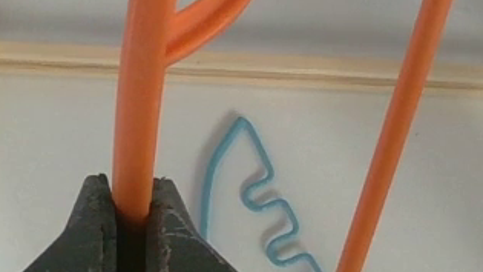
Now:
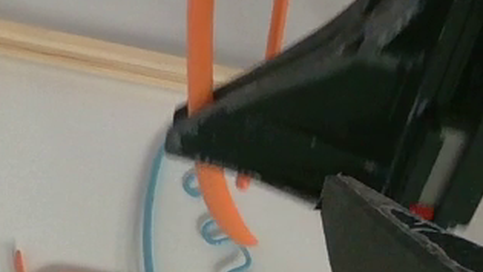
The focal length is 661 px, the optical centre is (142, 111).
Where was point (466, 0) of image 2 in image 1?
moved
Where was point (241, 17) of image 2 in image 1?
out of view
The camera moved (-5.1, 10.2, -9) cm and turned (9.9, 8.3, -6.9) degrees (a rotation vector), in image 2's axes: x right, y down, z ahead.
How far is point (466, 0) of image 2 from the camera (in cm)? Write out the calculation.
In image 1: it moved, so can't triangulate
Depth by eye ~ 18.3 cm
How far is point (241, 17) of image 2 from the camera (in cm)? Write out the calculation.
In image 1: out of view, so can't triangulate
Depth by eye ~ 73.7 cm
